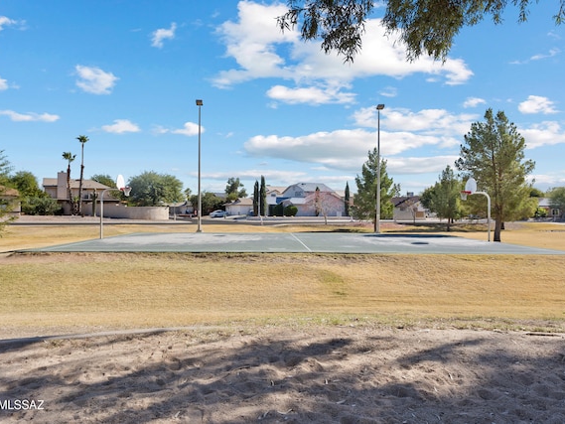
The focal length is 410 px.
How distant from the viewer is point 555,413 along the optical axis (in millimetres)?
3550

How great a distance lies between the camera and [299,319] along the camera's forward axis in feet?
25.5

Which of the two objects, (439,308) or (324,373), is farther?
(439,308)

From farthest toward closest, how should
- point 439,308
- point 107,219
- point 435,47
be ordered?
point 107,219
point 439,308
point 435,47

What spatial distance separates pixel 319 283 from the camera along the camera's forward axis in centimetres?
1423

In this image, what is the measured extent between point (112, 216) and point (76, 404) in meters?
72.2

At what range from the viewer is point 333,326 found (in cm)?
660

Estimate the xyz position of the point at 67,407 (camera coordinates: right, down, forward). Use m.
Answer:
(-1.84, 1.67, 3.51)

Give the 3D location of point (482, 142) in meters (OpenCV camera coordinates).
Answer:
(17.23, -5.99, 36.03)

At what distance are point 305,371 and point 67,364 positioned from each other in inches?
102

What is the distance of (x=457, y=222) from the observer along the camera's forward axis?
70.0 metres

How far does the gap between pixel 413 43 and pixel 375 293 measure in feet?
25.3

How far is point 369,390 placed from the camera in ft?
12.8

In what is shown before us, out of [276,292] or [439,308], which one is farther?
[276,292]

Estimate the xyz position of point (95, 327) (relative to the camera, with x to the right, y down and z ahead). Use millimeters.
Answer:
(-3374, 2084, 7428)

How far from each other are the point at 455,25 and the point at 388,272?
963cm

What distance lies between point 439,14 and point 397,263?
10883 millimetres

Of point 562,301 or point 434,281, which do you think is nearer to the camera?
point 562,301

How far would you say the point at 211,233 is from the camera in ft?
102

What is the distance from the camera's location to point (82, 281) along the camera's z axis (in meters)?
14.1

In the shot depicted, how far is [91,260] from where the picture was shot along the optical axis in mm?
16832

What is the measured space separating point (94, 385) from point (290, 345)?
7.52 ft

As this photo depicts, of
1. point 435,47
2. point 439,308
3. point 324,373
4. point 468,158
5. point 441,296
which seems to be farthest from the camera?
point 468,158
